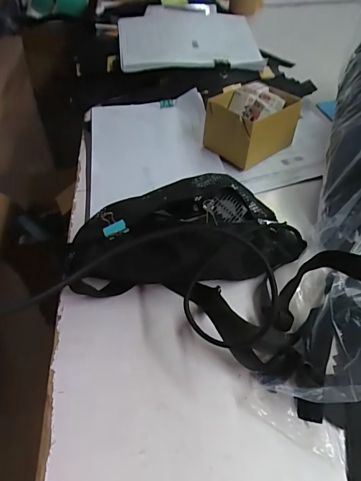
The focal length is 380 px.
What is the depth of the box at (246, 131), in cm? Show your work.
Endpoints: (204, 125), (297, 125)
Actual span ≈ 15.8 cm
Span in pixels = 297 - 204 = 93 px
Distance = focal length * actual span / span in pixels = 380 * 15.8 / 93 = 64.6 cm
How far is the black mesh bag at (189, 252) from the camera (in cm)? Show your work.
Endpoints: (66, 270), (305, 240)
Actual span ≈ 29.5 cm
Span in pixels = sqrt((305 - 66)^2 + (270 - 240)^2) = 241 px
Distance = focal length * actual span / span in pixels = 380 * 29.5 / 241 = 46.5 cm
